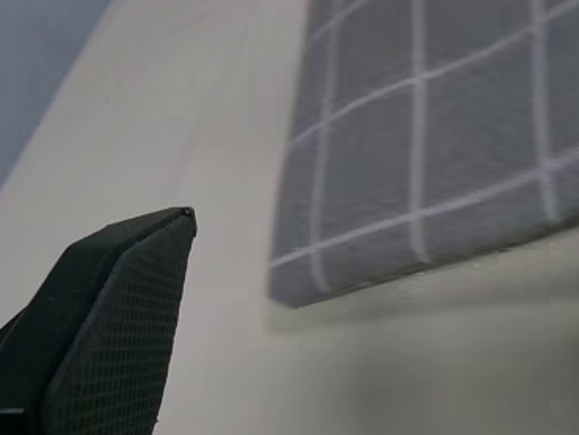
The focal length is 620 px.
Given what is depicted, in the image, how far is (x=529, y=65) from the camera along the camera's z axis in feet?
0.477

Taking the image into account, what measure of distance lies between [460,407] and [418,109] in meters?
0.084

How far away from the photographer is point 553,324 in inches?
4.74

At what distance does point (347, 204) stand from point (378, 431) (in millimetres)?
64

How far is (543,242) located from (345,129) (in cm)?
8.2

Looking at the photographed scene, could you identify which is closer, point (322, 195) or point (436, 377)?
point (436, 377)

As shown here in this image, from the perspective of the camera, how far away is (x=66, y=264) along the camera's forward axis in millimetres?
74

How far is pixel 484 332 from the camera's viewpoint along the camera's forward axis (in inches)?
5.21

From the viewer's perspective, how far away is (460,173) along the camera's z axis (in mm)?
149

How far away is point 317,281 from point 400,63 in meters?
0.072

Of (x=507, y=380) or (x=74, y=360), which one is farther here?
(x=507, y=380)

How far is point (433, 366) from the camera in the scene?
0.138 m

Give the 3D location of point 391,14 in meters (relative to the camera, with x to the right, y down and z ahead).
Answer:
(0.035, -0.069, 0.205)

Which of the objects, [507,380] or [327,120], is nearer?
[507,380]

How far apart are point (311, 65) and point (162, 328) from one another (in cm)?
16.3

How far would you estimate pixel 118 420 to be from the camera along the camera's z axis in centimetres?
7.3

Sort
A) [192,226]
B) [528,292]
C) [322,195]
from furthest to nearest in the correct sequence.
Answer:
[322,195] → [528,292] → [192,226]

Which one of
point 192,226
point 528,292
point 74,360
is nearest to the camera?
point 74,360

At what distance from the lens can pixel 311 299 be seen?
0.593 feet

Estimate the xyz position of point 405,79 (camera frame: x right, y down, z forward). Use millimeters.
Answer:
(35, -42, 184)

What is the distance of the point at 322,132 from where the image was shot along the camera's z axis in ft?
0.676

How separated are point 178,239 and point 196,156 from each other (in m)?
0.223

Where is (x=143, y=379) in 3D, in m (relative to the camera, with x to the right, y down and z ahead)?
(-0.018, 0.020, 0.081)
